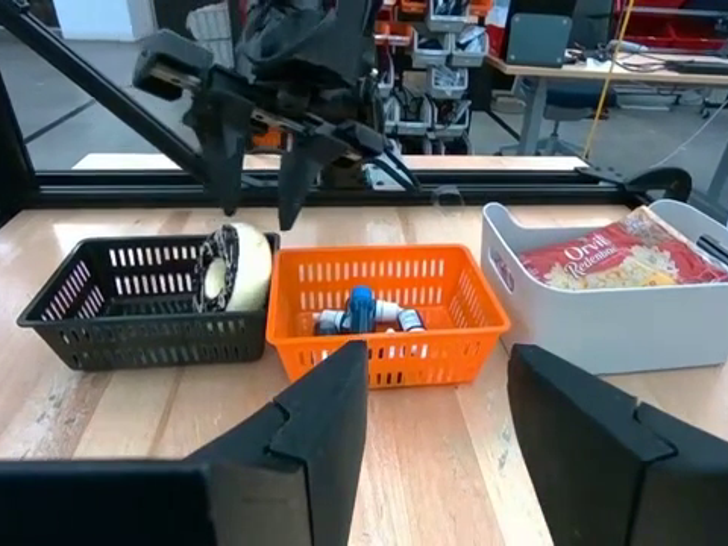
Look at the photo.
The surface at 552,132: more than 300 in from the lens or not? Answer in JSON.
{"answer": false}
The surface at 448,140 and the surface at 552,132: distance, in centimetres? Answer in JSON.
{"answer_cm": 117.7}
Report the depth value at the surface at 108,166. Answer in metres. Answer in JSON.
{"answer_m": 0.671}
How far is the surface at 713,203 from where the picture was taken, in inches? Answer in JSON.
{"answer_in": 97.4}
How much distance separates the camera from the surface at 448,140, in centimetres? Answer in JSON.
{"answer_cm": 211.6}
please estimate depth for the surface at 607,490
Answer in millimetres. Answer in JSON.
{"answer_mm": 64}
